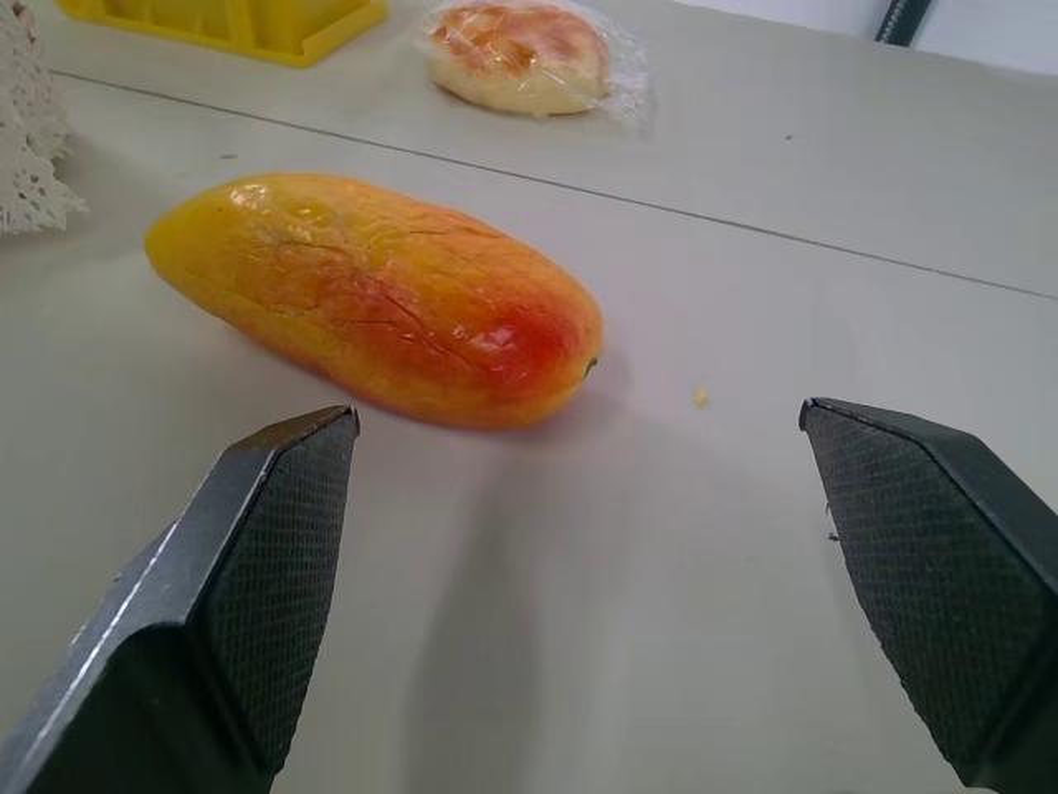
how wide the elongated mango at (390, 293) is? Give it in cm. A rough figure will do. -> 5 centimetres
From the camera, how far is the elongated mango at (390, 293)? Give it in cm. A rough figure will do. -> 14 centimetres
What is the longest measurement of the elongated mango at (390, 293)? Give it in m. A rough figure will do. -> 0.10 metres
